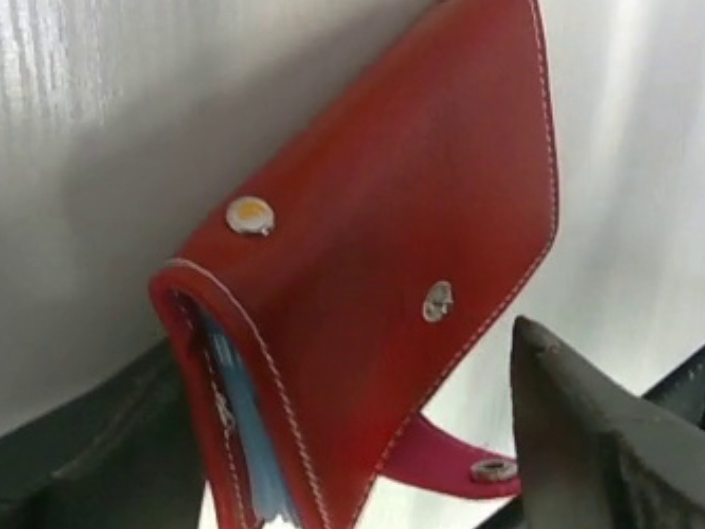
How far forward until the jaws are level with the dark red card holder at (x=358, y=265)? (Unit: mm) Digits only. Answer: 6
